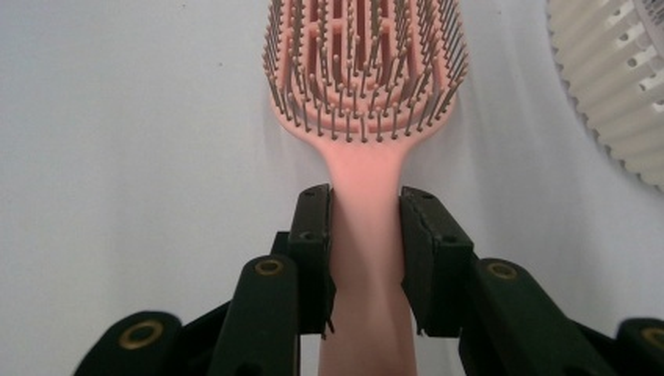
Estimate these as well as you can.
estimated depth of the surface at (x=110, y=21) (inches):
6.2
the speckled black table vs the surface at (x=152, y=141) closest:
Not in view.
pink handle position in the image:
(x=365, y=235)
